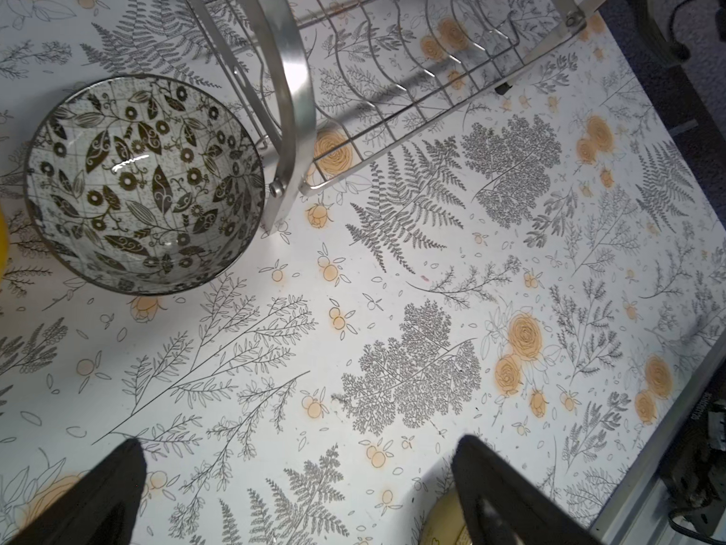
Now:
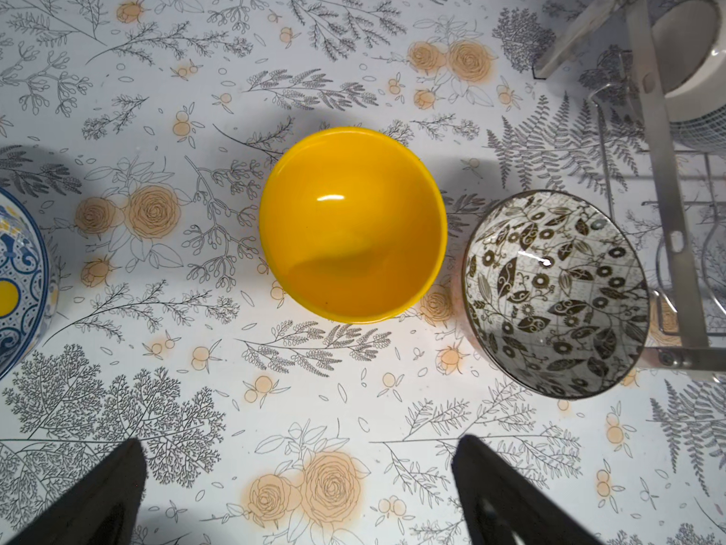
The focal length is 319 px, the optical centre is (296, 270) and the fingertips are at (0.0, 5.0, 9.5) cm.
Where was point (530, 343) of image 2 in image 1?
[207, 241]
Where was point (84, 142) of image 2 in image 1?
out of view
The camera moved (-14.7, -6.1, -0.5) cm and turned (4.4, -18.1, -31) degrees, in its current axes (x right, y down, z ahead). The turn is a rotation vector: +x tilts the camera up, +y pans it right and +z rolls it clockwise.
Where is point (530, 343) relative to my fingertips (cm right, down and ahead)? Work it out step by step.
Same point in image 1: (207, 241)
Lens distortion: small
With the camera's turn undone = (207, 241) rotated by (-4.4, 18.1, 31) degrees = (326, 251)
Disparity in x = 326 − 530 = -204 px
Pixels from centre = 326 − 296 = 30 px
Depth = (focal length × move right − pixels from centre × move ahead) ÷ disparity = (319 × (-14.7) − 30 × (-0.5)) ÷ (-204) = (-4689.3 − (-15)) ÷ (-204) = -4674.3 ÷ (-204) = 22.9 cm
Right of the camera ≈ 16.8 cm
Down from the camera ≈ 4.9 cm
From the fingertips = (right, down, depth) − fingertips = (16.8, 4.9, 22.9) − (0.0, 5.0, 9.5) = (16.8, -0.1, 13.4) cm
Would the fingertips close on that exact spot? no
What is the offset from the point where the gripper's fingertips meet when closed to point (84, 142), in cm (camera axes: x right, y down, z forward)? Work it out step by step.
Same point in image 1: out of view, so can't triangulate
Depth ≈ 24.2 cm
Right of the camera ≈ -16.1 cm
Down from the camera ≈ -9.1 cm
From the fingertips = (right, down, depth) − fingertips = (-16.1, -9.1, 24.2) − (0.0, 5.0, 9.5) = (-16.1, -14.1, 14.7) cm
Would the fingertips close on that exact spot? no
